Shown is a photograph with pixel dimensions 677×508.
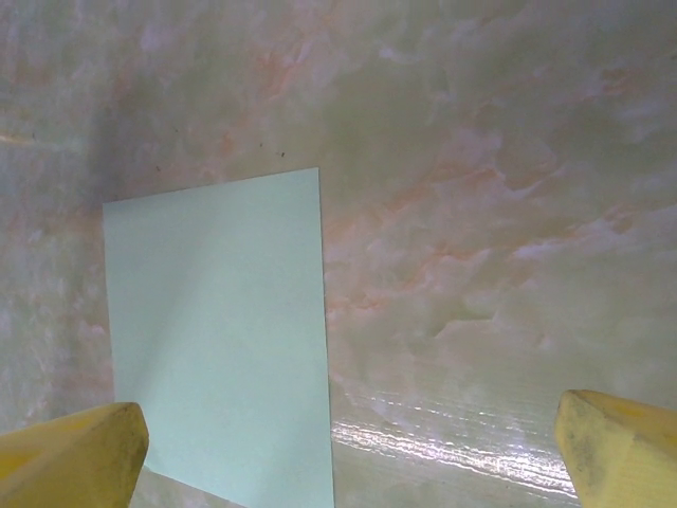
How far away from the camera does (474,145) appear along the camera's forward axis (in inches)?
6.77

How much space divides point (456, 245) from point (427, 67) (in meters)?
0.079

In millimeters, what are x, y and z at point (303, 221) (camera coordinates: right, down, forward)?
(-20, -17, 218)

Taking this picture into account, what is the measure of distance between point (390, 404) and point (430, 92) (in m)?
0.145

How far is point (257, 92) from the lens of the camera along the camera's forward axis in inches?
9.08

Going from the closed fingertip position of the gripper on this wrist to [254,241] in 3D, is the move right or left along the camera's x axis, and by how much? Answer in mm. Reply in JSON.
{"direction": "left", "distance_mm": 52}

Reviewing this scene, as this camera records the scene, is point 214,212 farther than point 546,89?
Yes

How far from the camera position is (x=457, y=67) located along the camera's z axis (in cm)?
17.4

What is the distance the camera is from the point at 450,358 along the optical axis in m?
0.181

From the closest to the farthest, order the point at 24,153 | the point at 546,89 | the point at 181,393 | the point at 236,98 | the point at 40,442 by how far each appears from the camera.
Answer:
1. the point at 40,442
2. the point at 546,89
3. the point at 236,98
4. the point at 181,393
5. the point at 24,153

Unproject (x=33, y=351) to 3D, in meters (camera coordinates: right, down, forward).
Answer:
(-0.290, 0.091, 0.383)

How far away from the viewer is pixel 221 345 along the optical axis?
0.254 metres

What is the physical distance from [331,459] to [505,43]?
211mm

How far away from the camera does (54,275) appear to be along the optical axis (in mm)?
357

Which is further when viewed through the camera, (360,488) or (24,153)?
(24,153)

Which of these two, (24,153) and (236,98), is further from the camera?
(24,153)

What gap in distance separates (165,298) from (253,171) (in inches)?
4.47

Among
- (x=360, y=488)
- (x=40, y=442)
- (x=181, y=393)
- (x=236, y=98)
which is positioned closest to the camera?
(x=40, y=442)

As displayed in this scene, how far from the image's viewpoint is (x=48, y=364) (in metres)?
0.370

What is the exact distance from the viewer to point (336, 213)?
8.17 inches

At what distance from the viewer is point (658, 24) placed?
0.139 m

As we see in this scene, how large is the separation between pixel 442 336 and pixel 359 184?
0.265 ft

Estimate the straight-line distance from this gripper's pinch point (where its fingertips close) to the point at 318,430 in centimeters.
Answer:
13.9

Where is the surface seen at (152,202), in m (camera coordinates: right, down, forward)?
(-0.130, -0.036, 0.282)

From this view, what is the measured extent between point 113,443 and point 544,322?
149 mm

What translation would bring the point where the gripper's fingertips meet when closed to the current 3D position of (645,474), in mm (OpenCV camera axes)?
(48, 0, -26)

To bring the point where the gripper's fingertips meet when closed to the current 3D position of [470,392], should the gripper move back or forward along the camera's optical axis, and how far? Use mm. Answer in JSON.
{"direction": "forward", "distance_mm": 84}
